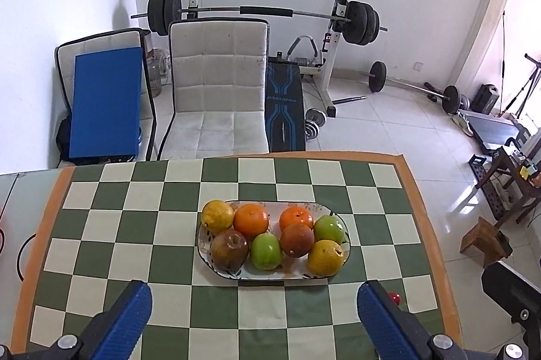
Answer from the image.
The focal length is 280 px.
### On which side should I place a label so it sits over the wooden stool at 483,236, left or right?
right

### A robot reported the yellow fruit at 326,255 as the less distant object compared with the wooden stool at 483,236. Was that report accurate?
yes

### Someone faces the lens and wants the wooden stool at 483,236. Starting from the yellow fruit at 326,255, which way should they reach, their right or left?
left

